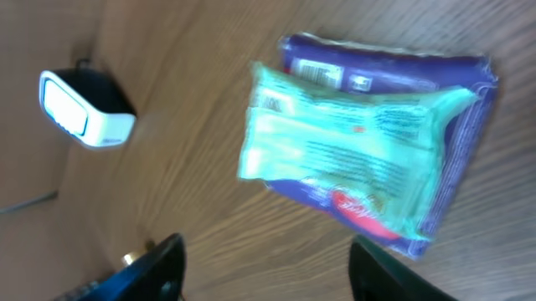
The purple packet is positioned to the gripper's right.
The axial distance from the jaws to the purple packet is 0.12 metres.
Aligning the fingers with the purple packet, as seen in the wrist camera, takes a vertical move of 0.05 metres up.
